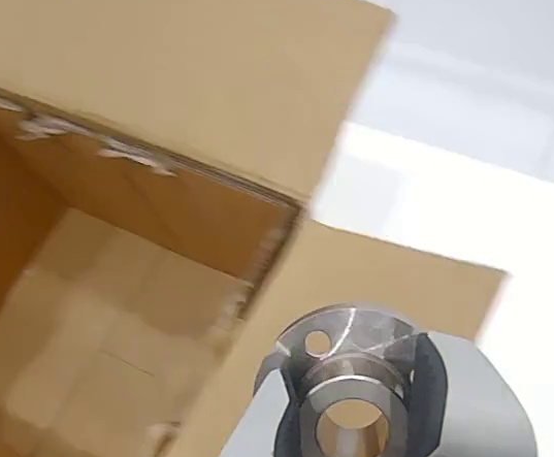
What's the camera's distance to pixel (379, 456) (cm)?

The camera is 12 centimetres from pixel (379, 456).

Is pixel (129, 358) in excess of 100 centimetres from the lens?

no

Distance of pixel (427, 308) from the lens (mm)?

About 235 millimetres.

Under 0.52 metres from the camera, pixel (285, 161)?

yes

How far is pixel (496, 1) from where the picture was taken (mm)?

Looks like 1493 millimetres.

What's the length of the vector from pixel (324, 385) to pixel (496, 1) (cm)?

It comes to 165 centimetres.

